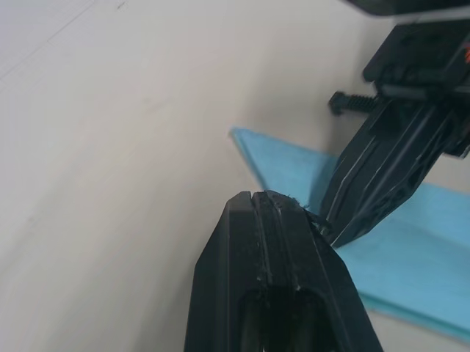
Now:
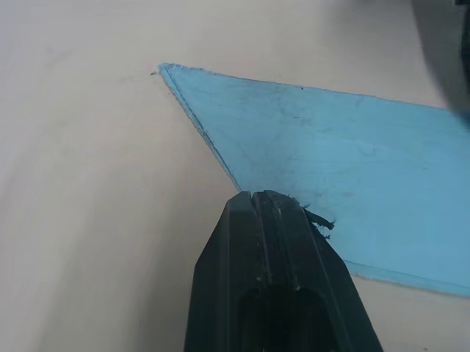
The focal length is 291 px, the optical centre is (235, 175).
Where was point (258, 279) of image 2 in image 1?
on the gripper
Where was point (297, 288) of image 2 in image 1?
on the gripper
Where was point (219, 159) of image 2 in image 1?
hidden
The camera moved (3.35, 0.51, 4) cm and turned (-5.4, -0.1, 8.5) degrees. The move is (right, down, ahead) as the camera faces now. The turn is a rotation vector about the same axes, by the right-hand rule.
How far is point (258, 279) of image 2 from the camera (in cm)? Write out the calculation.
Match in image 1: it moves with the camera, so can't triangulate
Estimated depth ≈ 5.8 cm
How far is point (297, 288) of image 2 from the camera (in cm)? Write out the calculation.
Match in image 1: it moves with the camera, so can't triangulate
Estimated depth ≈ 5.6 cm
